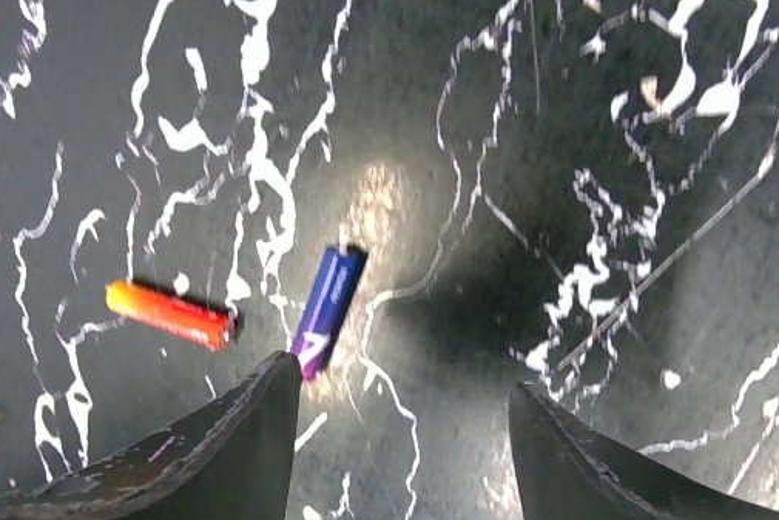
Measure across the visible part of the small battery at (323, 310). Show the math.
Actual span ≈ 1.2 cm
Edge pixels: (308, 305), (344, 318)
Apparent span = √((344 − 308)² + (318 − 305)²) = 38 px
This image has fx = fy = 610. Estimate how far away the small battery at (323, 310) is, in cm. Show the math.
Depth = focal length × actual span / apparent span = 610 × 1.2 / 38 = 19.3 cm
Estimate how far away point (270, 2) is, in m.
0.172
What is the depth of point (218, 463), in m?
0.094
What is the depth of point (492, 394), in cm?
18.3
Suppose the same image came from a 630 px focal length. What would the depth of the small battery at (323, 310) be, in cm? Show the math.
Depth = focal length × actual span / apparent span = 630 × 1.2 / 38 = 19.9 cm
